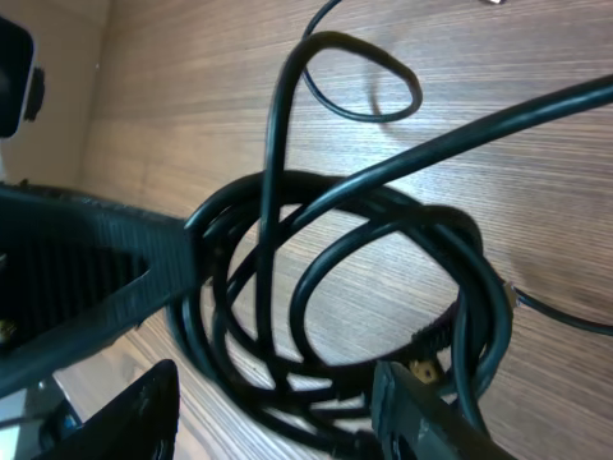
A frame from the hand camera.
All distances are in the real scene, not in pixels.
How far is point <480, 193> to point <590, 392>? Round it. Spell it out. thirteen centimetres
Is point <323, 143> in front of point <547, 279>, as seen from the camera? nope
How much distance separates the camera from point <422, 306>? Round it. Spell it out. thirty-one centimetres
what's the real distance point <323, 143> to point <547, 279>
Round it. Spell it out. twenty-one centimetres
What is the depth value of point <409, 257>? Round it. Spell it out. thirty-two centimetres
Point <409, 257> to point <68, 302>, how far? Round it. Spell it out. twenty-five centimetres
